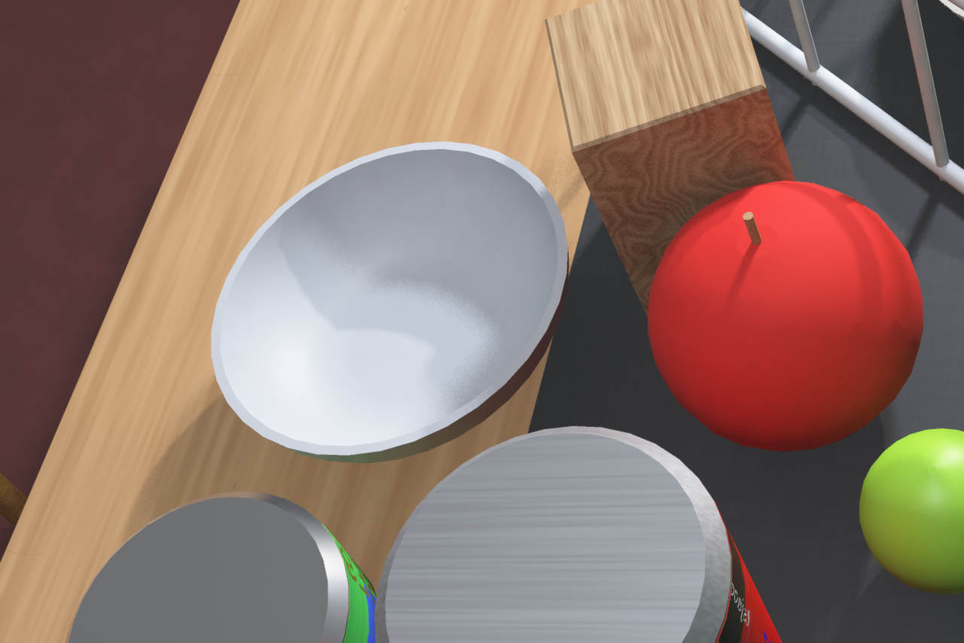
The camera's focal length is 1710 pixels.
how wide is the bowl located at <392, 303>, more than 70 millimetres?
Yes.
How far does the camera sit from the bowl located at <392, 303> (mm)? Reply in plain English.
It's 536 millimetres away.
